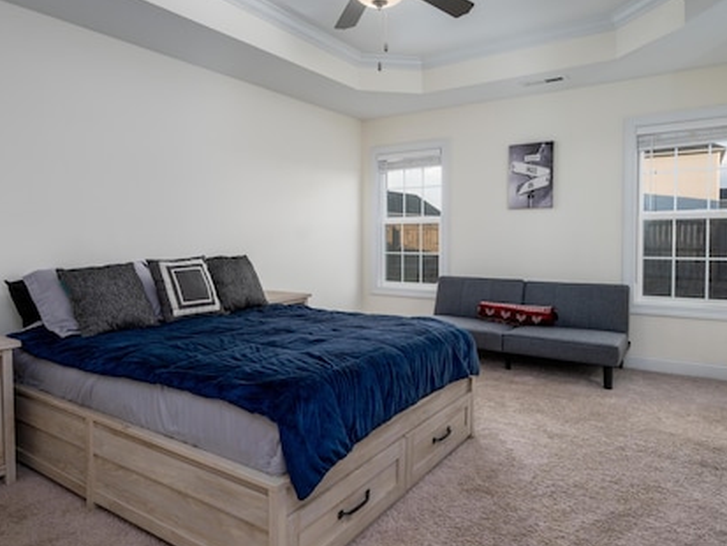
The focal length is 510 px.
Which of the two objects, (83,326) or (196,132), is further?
(196,132)

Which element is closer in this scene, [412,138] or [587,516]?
[587,516]

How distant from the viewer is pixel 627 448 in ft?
9.83

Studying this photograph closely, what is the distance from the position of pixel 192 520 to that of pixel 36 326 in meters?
1.66

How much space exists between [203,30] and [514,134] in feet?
10.2

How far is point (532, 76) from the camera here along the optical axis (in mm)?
4425

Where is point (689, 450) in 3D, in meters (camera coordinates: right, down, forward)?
(1.83, 0.99, 2.98)

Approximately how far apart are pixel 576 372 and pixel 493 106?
2.69m

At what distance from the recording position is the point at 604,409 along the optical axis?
3.63 metres

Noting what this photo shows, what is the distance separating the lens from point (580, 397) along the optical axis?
3.89 metres

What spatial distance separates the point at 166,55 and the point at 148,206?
117cm

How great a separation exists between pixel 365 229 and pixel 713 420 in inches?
148

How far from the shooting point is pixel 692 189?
441cm

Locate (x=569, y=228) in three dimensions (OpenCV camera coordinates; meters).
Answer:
(1.94, -0.43, 4.88)

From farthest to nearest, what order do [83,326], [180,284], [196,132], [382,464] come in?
[196,132] → [180,284] → [83,326] → [382,464]

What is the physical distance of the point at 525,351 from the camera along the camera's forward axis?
14.1ft

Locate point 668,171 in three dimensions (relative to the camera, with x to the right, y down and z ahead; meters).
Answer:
(2.65, -0.89, 4.50)

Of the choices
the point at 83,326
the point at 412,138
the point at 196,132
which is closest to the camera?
the point at 83,326

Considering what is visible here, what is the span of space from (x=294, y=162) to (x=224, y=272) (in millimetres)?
1759

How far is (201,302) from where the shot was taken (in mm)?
3414

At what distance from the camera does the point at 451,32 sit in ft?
13.8

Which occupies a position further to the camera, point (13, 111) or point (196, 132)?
point (196, 132)

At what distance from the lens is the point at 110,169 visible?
137 inches
